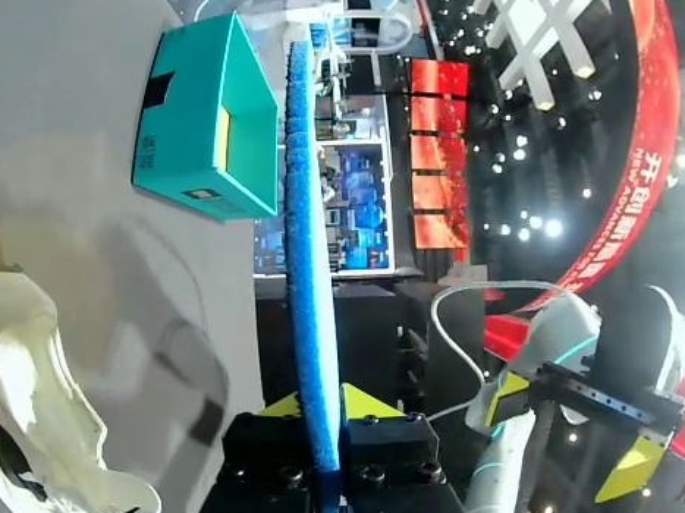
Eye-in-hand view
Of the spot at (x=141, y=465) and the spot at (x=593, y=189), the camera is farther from the spot at (x=593, y=189).
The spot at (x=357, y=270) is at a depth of 22 ft.
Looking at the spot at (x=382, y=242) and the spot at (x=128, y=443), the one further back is the spot at (x=382, y=242).
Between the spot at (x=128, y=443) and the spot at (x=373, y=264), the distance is 22 ft.
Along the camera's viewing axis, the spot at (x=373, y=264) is 22 ft out.
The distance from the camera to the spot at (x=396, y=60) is 21 ft.
